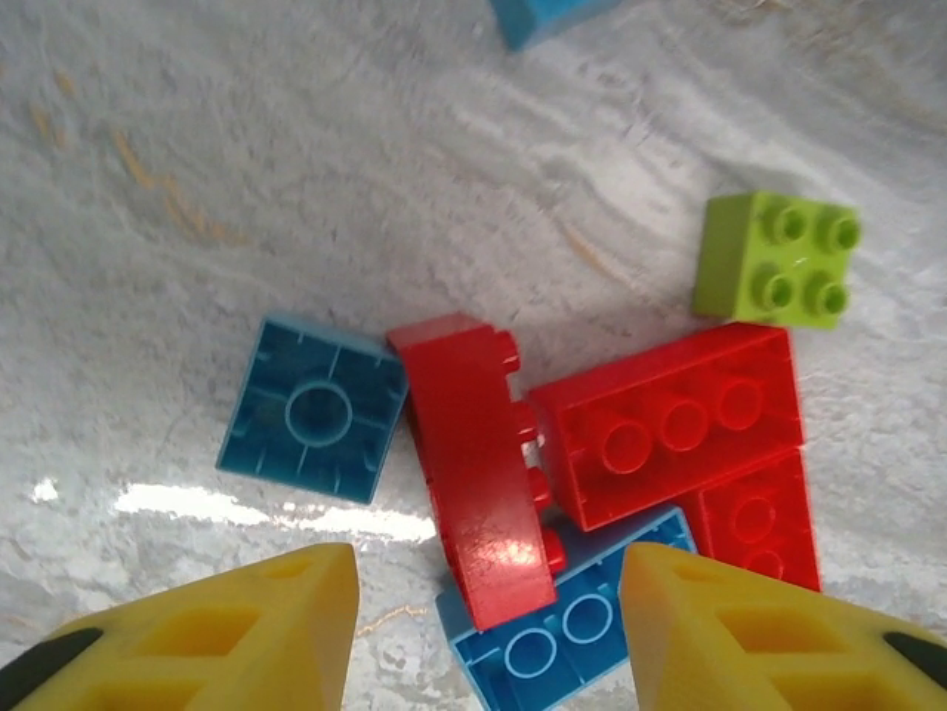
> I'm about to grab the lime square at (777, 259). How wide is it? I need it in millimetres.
About 37 mm, judging by the image.
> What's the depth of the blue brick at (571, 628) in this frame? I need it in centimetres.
It's 14 cm away.
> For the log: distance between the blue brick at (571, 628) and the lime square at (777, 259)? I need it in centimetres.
Best guess: 10 cm.
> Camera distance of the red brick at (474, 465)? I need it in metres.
It's about 0.12 m away.
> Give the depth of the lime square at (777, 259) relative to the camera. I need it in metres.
That's 0.14 m.
